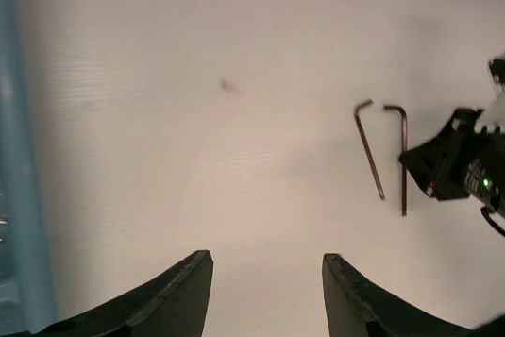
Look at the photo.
Which way should the tray at 25,174 slide to get farther from the centre of the photo, left or right?
Answer: left
Suppose the tray at 25,174 gets nudged to the left in the picture; would it end up more centred?
Answer: no
Imagine wiping the image blank with a sideways stroke beginning at the left border. Does the held key at 404,188 vanish ahead of the centre point?
Answer: no
